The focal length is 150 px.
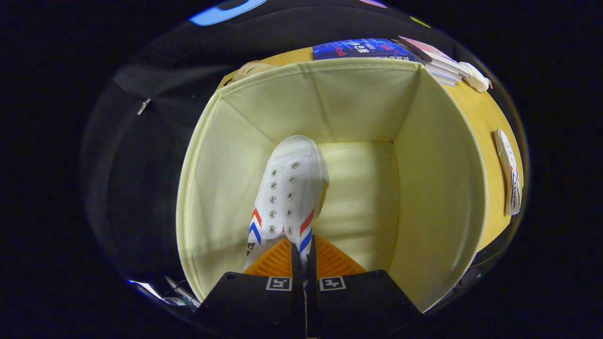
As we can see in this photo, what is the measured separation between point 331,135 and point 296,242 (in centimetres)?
19.0

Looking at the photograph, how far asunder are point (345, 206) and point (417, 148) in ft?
0.48

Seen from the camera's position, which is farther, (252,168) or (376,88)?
(252,168)

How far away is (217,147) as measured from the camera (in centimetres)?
15.1

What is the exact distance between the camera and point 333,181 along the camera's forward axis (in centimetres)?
25.1

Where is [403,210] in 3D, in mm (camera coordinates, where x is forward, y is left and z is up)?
(187, -142, -58)

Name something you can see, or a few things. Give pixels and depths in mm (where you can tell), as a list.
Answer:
- open storage box [437,188]: 99 mm
- yellow tabletop [480,118]
- white canvas shoe [289,188]

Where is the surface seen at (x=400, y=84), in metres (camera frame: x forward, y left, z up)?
(0.111, -0.100, 0.109)

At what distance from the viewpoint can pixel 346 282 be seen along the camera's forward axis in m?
0.06

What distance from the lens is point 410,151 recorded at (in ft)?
0.54

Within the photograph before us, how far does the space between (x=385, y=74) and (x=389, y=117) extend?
0.08m

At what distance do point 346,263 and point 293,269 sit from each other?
0.04 meters

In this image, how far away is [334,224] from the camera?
0.23m

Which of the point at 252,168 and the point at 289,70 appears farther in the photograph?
the point at 252,168

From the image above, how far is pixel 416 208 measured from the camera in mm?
144

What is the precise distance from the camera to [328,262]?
0.302ft

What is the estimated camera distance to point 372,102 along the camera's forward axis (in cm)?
15.2

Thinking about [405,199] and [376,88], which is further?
[405,199]
